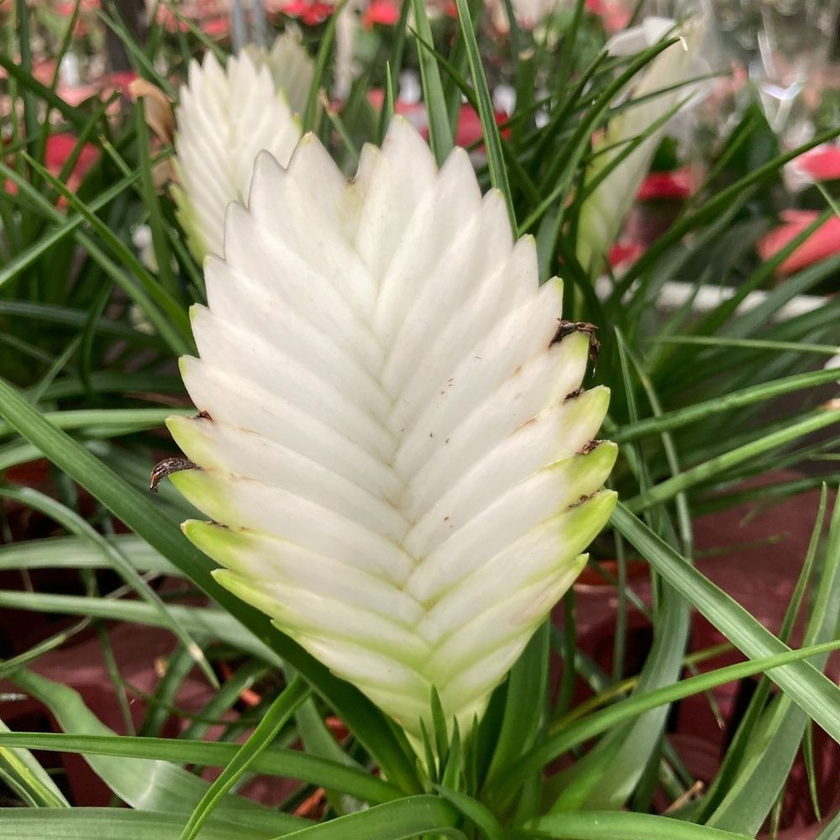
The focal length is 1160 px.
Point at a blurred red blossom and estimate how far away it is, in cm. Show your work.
Location: (666, 185)
Edge pixels: (636, 194), (692, 179)
Size in the image = √((692 - 636)² + (194 - 179)²) = 58 px
True size ≈ 4.5 cm
Distance = focal length × true size / size in the image = 1160 × 4.5 / 58 = 90.0 cm
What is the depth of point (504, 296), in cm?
41.7
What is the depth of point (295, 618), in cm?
43.2
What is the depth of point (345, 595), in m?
0.430
